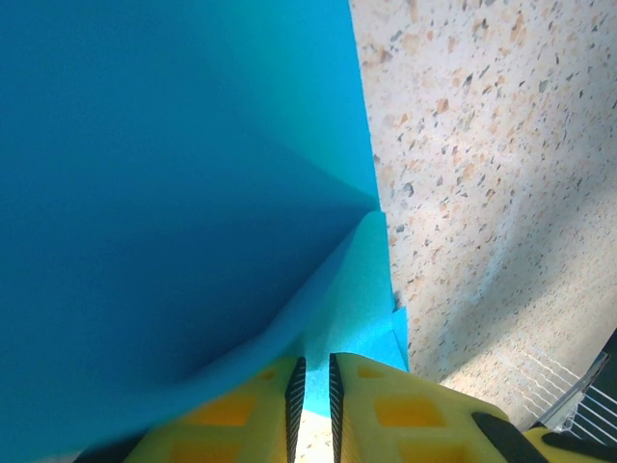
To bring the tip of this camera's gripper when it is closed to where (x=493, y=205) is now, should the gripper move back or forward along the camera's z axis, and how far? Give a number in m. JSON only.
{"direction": "forward", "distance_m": 0.024}

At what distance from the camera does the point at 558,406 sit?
460mm

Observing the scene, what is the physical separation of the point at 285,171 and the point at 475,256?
0.087 metres

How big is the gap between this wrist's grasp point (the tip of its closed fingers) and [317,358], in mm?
3

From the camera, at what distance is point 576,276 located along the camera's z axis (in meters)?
0.225

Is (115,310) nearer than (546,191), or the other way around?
(115,310)

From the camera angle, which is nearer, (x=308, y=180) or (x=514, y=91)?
(x=308, y=180)

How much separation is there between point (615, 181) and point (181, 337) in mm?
215

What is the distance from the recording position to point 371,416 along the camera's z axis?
62 mm

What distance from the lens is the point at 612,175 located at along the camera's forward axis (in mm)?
176

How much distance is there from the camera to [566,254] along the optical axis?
19.1 cm

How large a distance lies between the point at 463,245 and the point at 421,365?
5.3 centimetres

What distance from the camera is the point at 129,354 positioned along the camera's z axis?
63 mm

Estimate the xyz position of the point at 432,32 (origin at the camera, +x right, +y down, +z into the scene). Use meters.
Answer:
(0.023, -0.038, 0.070)

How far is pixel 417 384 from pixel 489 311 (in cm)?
10.4

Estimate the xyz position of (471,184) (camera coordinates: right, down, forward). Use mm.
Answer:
(45, -13, 104)

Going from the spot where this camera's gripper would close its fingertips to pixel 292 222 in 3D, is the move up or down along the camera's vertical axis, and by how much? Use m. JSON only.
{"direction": "up", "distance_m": 0.036}

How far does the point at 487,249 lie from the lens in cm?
12.9

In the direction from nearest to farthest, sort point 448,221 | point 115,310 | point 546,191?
1. point 115,310
2. point 448,221
3. point 546,191

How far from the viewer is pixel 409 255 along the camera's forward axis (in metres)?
0.101

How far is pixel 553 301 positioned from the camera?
8.58 inches

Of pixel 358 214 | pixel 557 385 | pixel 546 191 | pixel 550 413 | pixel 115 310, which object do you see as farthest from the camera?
pixel 550 413

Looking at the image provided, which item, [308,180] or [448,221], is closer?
[308,180]

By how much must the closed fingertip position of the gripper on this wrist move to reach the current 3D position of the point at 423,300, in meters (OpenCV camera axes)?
(0.035, -0.012, 0.025)

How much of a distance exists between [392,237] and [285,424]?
1.91 inches

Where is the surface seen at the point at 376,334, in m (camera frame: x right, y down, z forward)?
(0.019, 0.029, 0.105)

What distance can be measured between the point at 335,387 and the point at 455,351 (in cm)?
9.3
